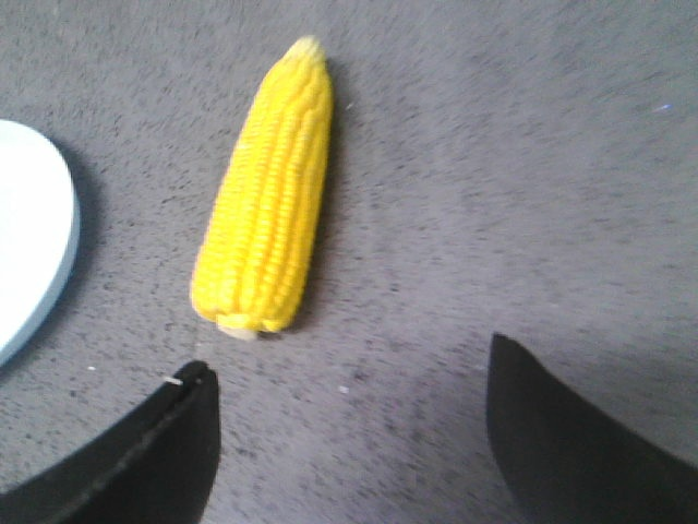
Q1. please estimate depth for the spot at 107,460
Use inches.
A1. 3.0 in.

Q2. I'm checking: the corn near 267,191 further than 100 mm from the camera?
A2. Yes.

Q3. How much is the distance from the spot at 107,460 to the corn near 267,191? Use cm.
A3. 18.7 cm.

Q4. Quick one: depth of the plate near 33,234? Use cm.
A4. 31.9 cm.

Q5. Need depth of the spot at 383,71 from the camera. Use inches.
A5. 13.4 in.

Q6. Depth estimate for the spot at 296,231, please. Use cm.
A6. 25.5 cm.

